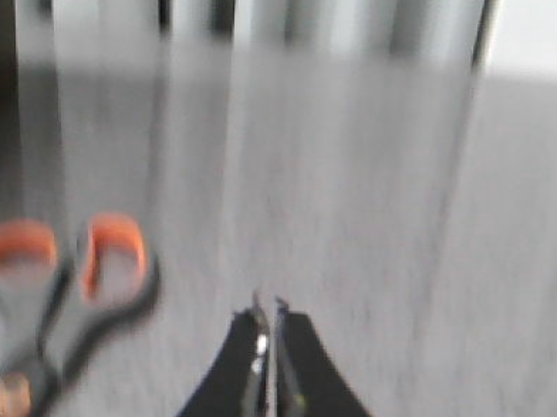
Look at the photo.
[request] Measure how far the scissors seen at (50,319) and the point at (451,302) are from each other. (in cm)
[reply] About 14.4 centimetres
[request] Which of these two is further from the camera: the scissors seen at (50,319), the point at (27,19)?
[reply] The point at (27,19)
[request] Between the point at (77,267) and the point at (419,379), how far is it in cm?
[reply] About 13.0 centimetres
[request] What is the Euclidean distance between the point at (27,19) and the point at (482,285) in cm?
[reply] About 51.6 centimetres
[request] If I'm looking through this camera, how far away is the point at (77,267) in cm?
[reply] About 26.1 centimetres
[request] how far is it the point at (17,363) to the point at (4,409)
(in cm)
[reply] About 1.9 centimetres
